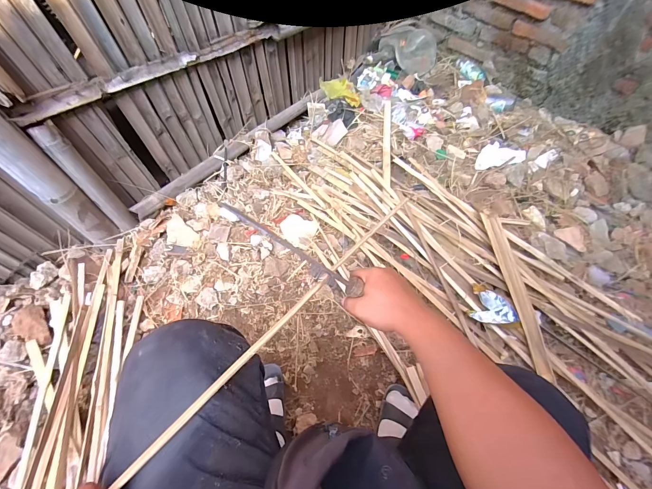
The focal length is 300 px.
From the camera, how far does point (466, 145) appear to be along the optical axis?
43.66 inches

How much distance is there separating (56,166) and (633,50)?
1.719m

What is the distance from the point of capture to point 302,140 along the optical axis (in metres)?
1.129

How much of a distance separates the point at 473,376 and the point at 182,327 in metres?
0.343

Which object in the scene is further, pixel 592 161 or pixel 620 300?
pixel 592 161

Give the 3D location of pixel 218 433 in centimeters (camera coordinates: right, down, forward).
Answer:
(-12.3, 21.5, 34.2)

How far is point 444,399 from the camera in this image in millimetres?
319

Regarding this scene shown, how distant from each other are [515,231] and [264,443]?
2.940ft

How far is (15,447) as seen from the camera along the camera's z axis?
608mm

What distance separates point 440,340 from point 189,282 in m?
0.688

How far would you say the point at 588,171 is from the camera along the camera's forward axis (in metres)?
1.004

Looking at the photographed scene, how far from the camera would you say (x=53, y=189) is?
0.673 meters

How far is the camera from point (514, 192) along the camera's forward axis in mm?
997

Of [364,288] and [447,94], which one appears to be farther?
[447,94]

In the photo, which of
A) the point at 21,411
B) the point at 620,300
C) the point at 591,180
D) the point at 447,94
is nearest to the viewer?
the point at 21,411

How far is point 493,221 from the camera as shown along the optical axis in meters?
0.842

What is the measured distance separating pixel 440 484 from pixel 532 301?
1.939 feet

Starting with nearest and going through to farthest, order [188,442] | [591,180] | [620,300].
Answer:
[188,442] < [620,300] < [591,180]

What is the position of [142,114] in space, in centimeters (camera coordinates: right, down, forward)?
(-47.4, -33.4, 77.6)

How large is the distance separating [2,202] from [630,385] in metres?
1.515

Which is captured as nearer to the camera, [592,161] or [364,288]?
[364,288]

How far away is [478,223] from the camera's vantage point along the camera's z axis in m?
0.869

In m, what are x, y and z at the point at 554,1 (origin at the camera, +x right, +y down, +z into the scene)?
(0.784, -0.834, 1.033)
